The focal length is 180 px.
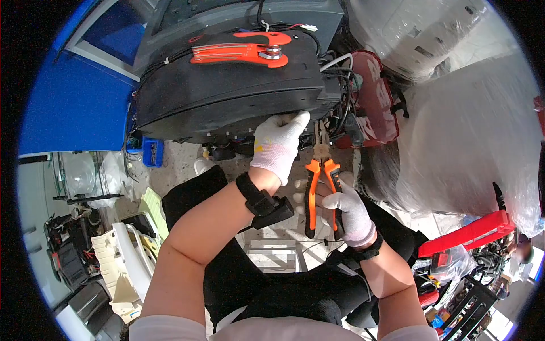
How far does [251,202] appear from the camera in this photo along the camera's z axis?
0.235 meters

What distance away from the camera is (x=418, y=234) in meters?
0.414

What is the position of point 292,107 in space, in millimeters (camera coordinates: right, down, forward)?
(11, -111, 257)

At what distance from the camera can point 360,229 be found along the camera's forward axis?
0.246 metres

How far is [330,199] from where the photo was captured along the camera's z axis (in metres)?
0.257

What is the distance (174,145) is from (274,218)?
74.8cm

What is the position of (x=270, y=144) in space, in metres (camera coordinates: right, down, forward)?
(-0.020, -0.048, 0.233)

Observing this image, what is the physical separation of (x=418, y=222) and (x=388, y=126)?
0.786 meters

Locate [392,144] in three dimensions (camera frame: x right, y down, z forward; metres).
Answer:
(0.373, -0.122, 0.516)

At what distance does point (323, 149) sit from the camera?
0.915 feet

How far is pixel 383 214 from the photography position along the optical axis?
1.494ft

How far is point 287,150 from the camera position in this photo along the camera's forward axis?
0.774 ft

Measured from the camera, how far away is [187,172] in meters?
0.760

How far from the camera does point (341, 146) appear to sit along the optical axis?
802 millimetres

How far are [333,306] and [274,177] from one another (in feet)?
1.217

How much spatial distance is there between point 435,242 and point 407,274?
0.507 ft
